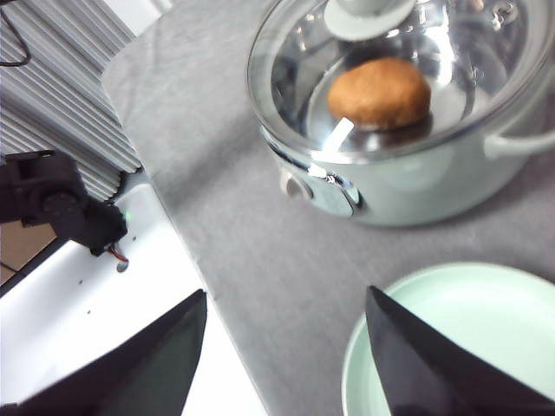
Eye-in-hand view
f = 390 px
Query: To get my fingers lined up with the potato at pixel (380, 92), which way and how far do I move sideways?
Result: 0.082 m right, approximately.
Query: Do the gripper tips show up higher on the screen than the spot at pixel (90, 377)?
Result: Yes.
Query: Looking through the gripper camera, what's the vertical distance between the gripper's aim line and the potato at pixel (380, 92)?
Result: I'd say 0.042 m up.
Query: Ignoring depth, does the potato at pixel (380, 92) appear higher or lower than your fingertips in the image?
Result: The potato at pixel (380, 92) is higher in the image.
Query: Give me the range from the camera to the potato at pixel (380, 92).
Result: Around 0.339 m.
